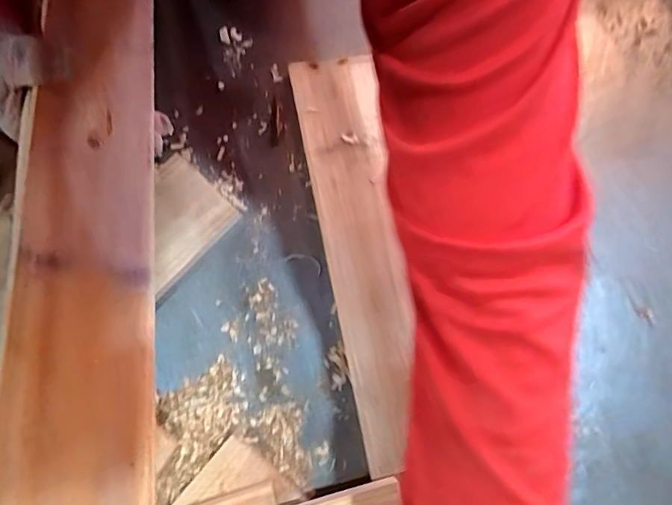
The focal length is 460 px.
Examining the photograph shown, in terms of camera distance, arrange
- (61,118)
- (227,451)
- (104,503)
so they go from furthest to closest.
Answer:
1. (227,451)
2. (61,118)
3. (104,503)

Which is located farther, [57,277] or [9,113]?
[9,113]

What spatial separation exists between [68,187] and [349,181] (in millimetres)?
213

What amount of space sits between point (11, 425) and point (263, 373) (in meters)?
0.187

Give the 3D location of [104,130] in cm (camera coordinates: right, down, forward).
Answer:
(-16.2, -8.6, 32.1)

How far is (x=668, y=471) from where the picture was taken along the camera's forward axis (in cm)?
36.2

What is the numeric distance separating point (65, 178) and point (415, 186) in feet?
0.731

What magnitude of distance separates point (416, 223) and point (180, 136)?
29.5cm

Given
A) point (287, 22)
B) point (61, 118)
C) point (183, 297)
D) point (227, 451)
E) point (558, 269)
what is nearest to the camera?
point (558, 269)

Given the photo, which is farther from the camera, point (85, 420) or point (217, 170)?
point (217, 170)

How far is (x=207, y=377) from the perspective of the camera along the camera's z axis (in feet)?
1.238

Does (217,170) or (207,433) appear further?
(217,170)

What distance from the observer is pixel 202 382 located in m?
0.377

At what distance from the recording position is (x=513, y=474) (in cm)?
19.8

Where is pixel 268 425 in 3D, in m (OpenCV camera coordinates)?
(-0.055, 0.139, 0.370)

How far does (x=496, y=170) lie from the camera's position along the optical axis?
7.17 inches

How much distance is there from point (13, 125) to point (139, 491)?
0.252m

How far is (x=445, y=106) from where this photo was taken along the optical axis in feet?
0.604

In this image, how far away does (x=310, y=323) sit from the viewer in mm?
388

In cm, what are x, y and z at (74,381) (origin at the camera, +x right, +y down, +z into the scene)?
(-14.1, 6.9, 24.7)

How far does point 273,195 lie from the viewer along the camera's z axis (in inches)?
16.26

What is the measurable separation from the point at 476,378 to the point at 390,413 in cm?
16.7

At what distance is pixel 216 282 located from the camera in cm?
39.6
